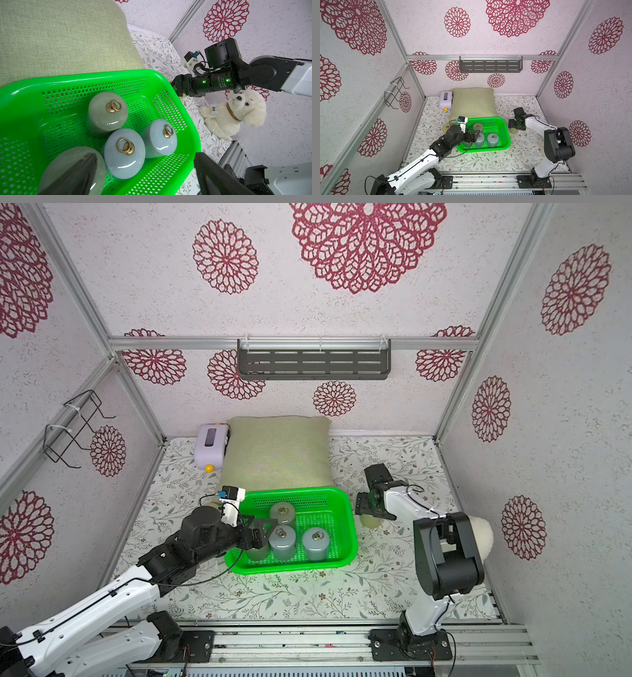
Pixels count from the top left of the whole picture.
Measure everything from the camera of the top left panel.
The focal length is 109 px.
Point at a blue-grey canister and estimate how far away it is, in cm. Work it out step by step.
Position in the image: (124, 163)
Endpoints: (103, 154), (145, 154)
Span in pixels = 145 − 103 = 42 px
Physical span ≈ 7.4 cm
Distance from the camera = focal length × physical span / span in pixels = 109 × 7.4 / 42 = 19.2 cm
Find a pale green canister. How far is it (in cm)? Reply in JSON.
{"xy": [55, 162], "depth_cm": 14.5}
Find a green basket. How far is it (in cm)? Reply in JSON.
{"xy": [101, 75], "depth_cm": 23.5}
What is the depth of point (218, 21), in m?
0.609
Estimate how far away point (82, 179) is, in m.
0.073
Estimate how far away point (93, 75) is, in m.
0.225
